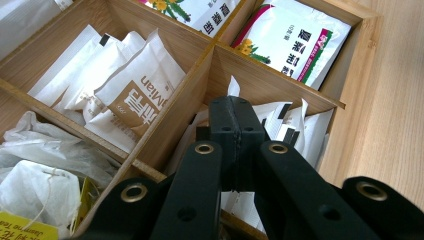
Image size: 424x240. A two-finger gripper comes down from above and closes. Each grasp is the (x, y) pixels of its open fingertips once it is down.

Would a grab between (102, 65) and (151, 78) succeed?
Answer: Yes

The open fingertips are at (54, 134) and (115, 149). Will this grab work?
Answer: No

